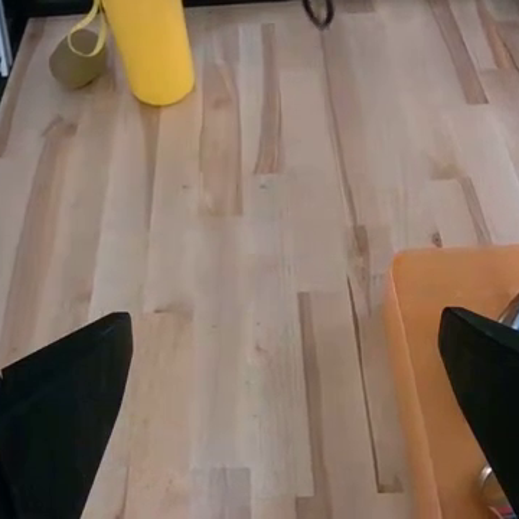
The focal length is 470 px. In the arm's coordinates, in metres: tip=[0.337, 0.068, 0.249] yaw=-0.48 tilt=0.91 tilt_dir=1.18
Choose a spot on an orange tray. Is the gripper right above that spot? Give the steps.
Orange tray: at (472, 289)
Spot straight below the gripper: (305, 469)
Error right in the picture ~ 0.141 m
Error up in the picture ~ 0.133 m
Picture right, in the arm's axes = (cos(yaw), sin(yaw)) = (cos(-0.48), sin(-0.48)) = (0.887, -0.462)
Picture up, in the arm's axes = (-sin(yaw), cos(yaw)) = (0.462, 0.887)
Move = error right * picture right + error up * picture up = 0.141 * (0.887, -0.462) + 0.133 * (0.462, 0.887) = (0.187, 0.053) m
Goal = tip + move = (0.337, 0.068) + (0.187, 0.053) = (0.524, 0.121) m
Distance to move = sqrt(0.187**2 + 0.053**2) = 0.194 m
Lined up (within 0.02 m)? 0.194 >= 0.02, so no
